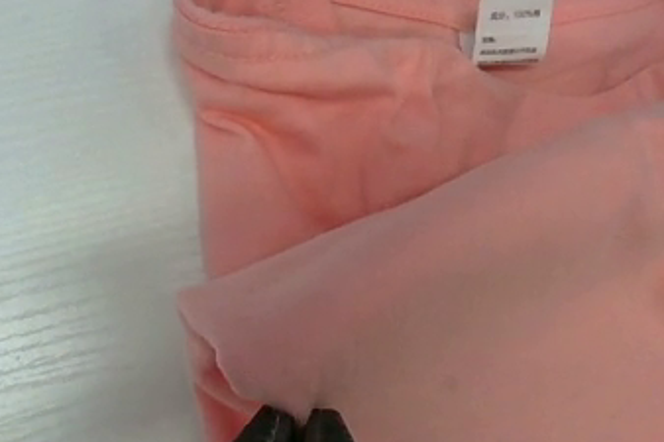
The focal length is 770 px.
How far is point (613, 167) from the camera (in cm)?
19.3
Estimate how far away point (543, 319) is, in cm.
20.7
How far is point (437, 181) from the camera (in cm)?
24.2
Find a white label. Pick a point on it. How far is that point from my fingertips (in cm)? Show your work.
Where the fingertips would meet: pixel (301, 422), depth ≈ 14.9 cm
White label: pixel (515, 16), depth ≈ 24.0 cm
Ahead = object depth − fingertip depth = 24.0 − 14.9 = 9.1 cm
Right of the fingertips ≈ 6.4 cm
Down from the fingertips ≈ -11.7 cm
Straight-line distance = √(ahead² + right² + down²) = √(9.1² + 6.4² + (-11.7)²) = 16.1 cm
